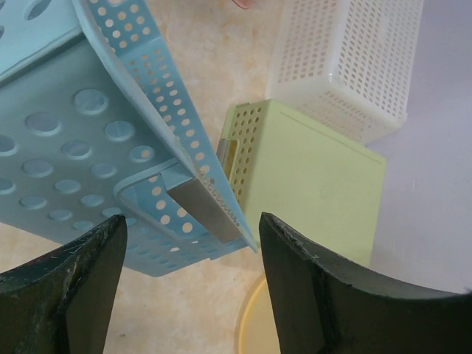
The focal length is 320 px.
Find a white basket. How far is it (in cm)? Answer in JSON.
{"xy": [344, 47], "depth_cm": 46.7}
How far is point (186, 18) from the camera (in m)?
0.457
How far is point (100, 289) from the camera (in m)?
0.110
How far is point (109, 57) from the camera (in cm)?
6.5
